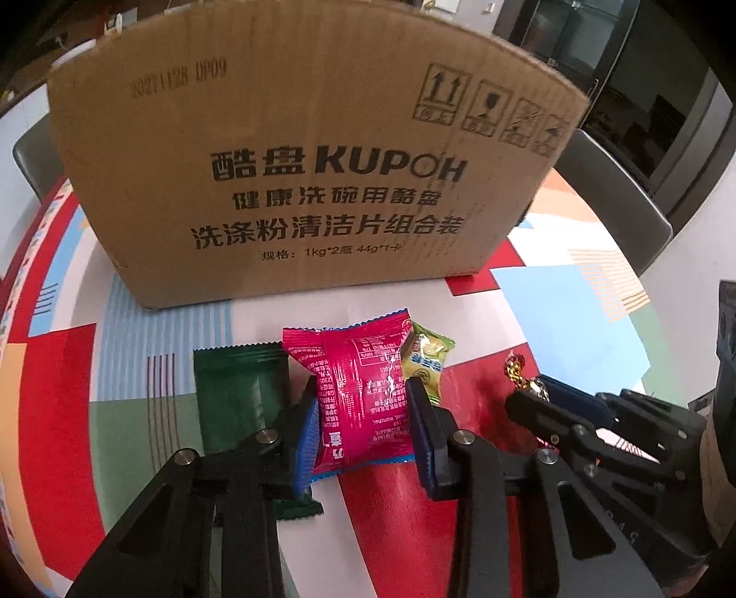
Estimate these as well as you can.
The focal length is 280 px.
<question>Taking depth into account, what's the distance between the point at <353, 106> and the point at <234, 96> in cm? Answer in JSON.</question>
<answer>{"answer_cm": 3.9}</answer>
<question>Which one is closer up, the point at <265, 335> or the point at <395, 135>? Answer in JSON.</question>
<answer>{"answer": "point at <395, 135>"}</answer>
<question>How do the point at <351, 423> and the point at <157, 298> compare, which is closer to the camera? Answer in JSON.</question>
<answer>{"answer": "point at <351, 423>"}</answer>
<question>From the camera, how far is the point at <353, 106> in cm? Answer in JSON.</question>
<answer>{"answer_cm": 7.5}</answer>
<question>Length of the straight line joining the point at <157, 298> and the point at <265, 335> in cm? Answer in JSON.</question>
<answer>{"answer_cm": 6.9}</answer>
